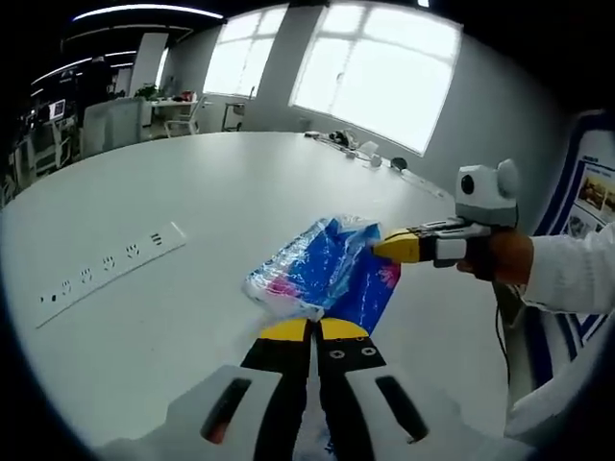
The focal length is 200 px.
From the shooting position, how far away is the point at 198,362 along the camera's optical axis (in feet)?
0.417

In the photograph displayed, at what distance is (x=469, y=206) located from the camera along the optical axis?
0.186 meters

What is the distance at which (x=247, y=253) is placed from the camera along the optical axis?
0.855 feet

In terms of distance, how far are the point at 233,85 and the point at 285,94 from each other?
49.19 inches

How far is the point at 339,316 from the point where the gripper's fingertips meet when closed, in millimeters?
28

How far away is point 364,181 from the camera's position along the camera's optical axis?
722mm

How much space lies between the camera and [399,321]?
0.234m

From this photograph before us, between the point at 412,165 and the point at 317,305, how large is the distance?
2.092 m

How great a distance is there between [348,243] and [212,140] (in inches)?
27.83

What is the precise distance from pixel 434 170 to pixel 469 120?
26.70 inches

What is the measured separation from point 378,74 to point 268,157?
193.7 cm

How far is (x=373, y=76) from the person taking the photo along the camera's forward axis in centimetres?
167.4

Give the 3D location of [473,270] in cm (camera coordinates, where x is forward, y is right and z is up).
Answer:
(19.6, 20.4, -5.4)

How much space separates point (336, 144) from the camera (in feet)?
4.156

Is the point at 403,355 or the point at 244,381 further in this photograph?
the point at 403,355

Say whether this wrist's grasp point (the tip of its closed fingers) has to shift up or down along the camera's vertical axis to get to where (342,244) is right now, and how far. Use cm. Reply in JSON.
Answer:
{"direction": "up", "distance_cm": 3.6}

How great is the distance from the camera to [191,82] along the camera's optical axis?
120.31 inches

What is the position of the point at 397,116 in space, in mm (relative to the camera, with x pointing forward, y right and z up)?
(1743, 866, 1159)

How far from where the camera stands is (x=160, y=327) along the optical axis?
0.444 feet

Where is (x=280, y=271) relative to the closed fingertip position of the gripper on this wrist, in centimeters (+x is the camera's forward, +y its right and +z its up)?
(2.6, -2.3, 1.8)

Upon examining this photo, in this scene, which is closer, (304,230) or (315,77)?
(304,230)

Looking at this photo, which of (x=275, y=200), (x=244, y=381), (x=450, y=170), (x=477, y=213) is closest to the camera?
(x=244, y=381)

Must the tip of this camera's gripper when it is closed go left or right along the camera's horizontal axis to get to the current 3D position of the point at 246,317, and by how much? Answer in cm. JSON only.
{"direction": "left", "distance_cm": 6.6}

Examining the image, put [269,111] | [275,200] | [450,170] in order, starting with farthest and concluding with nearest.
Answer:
[269,111]
[450,170]
[275,200]

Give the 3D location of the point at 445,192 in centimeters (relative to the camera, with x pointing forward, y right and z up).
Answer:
(128.5, 99.6, 27.2)

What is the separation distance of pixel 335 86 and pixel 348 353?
8.274 feet

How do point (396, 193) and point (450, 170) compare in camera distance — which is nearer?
point (396, 193)
